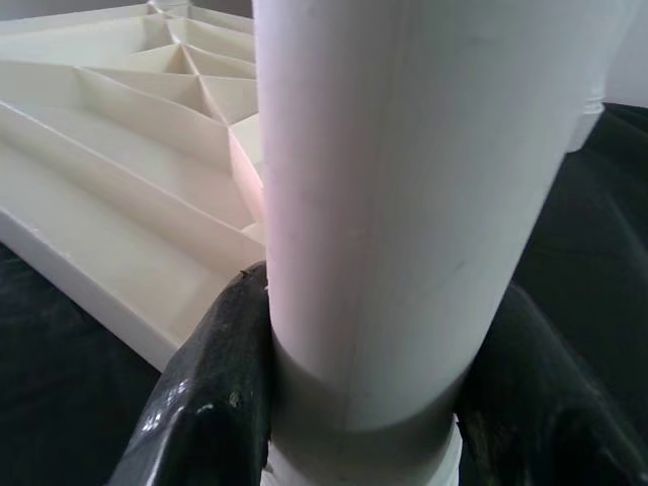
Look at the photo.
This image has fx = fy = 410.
the spot at x=320, y=420 depth (from camera) ... 7cm
the spot at x=480, y=343 camera depth ... 6cm
viewer distance to the spot at x=405, y=236 ... 5cm
the spot at x=334, y=402 depth from viewpoint ... 6cm
direct distance the spot at x=320, y=420–the spot at x=290, y=270 ... 3cm
the spot at x=290, y=270 distance to camera ... 6cm
